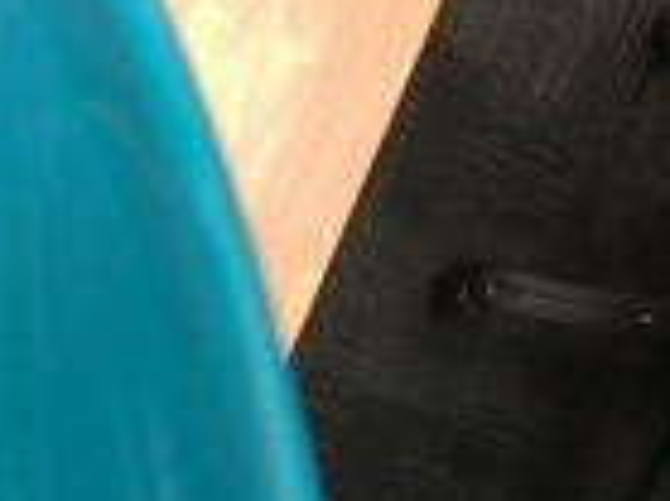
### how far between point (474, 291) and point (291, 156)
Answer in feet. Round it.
Approx. 3 ft

